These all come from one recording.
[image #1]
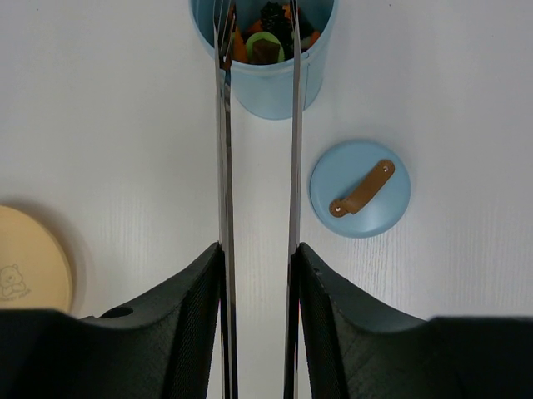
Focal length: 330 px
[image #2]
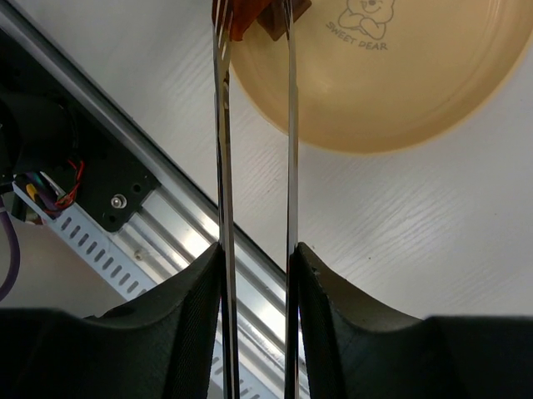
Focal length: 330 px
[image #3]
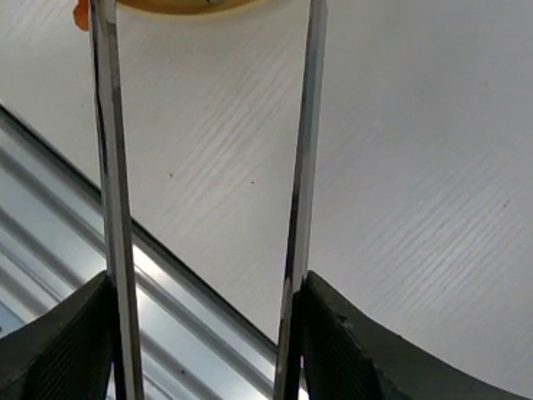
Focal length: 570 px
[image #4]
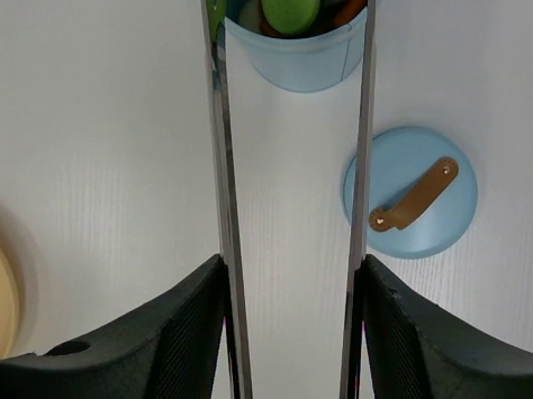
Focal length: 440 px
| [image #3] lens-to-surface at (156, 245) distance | 13.0 inches. |
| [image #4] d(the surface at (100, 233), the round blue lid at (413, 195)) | 10.7 inches. |
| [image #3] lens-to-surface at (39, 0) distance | 12.3 inches. |
